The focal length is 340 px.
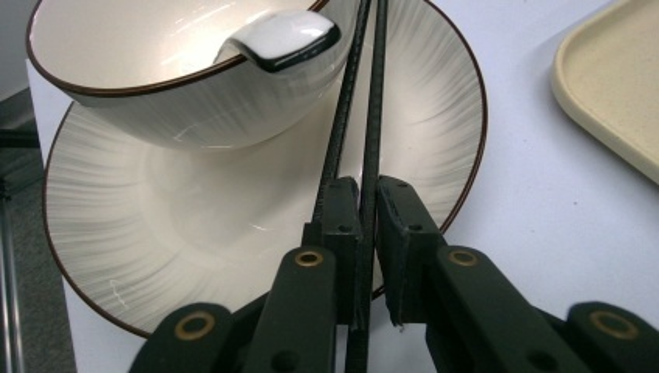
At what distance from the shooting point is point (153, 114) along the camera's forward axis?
0.319ft

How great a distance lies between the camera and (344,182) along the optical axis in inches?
3.83

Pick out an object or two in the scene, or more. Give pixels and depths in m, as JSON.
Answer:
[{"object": "white spoon", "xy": [283, 39], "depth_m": 0.066}, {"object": "plate", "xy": [233, 233], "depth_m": 0.141}, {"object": "bowl", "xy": [156, 86], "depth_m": 0.088}]

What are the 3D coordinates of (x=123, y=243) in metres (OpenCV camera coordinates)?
(-0.085, 0.023, 0.138)

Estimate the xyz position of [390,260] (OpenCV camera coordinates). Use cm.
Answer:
(1.5, 1.8, 8.1)

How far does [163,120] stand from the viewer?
3.94 inches

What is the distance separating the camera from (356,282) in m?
0.076

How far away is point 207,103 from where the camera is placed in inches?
3.79

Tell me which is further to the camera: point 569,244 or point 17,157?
point 17,157

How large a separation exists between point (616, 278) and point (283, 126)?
12.8 cm

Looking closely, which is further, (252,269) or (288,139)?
(288,139)

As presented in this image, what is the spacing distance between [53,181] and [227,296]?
92mm

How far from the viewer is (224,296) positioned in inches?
4.85

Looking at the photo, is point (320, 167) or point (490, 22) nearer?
point (320, 167)

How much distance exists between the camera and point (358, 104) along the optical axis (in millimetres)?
160

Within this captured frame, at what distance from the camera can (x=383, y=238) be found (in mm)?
88

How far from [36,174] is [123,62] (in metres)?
1.293

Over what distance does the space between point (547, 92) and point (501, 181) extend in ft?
0.172
